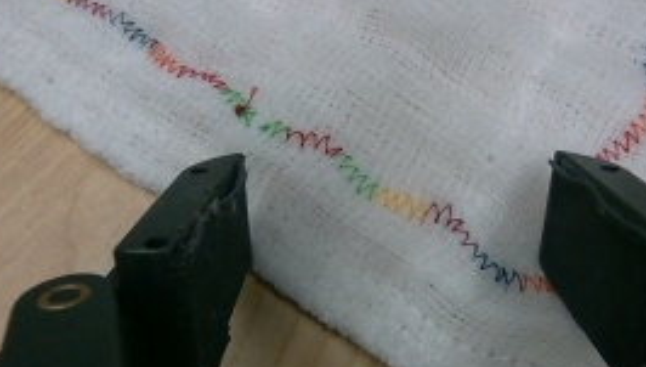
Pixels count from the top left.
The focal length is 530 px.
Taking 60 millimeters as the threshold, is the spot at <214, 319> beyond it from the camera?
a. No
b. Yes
b
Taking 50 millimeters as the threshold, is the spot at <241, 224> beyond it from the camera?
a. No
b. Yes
b
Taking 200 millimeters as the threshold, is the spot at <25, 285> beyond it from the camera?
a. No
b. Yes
a
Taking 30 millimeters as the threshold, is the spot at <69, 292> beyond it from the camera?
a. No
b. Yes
b
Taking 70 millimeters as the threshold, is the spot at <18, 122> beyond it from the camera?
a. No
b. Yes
b
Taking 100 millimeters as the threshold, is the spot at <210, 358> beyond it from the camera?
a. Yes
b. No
b
